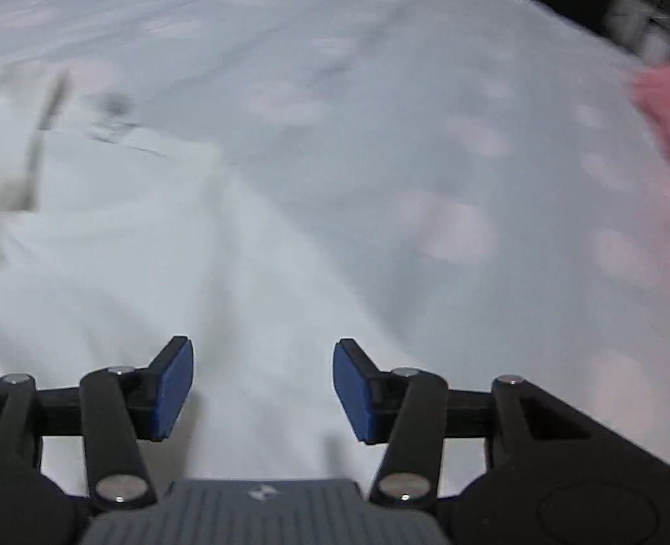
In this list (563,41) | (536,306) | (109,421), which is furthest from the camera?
(563,41)

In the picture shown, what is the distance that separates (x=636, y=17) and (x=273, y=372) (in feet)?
5.13

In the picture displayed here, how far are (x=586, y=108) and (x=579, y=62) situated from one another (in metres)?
0.24

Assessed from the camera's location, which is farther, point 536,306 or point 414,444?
point 536,306

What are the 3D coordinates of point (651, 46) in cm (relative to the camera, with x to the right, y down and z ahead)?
(93.8, -60.5, 105.2)

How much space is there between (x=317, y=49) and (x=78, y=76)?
0.24 metres

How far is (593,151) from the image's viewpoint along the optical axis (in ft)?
1.61

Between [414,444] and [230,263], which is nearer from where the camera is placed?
[414,444]

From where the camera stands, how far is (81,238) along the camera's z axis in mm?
238

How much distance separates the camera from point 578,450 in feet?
0.22

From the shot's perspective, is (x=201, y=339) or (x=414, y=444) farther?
(x=201, y=339)

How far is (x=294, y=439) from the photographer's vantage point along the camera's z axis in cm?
20.2

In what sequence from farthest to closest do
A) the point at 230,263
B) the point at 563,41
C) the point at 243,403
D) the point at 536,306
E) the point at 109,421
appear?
the point at 563,41 > the point at 536,306 > the point at 230,263 > the point at 243,403 > the point at 109,421

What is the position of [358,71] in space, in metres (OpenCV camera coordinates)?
(0.027, -0.199, 0.455)

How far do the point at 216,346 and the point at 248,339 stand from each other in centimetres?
1.7

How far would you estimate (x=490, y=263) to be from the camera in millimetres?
316

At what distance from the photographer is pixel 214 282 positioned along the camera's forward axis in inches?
9.62

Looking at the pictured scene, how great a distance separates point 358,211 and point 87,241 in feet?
0.56

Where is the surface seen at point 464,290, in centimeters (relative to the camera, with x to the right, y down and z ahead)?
(8.0, 1.2, 29.3)

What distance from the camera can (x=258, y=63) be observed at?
419mm

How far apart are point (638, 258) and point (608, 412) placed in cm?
18.3

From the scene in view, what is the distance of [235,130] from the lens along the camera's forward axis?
341mm

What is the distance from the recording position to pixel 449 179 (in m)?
0.37
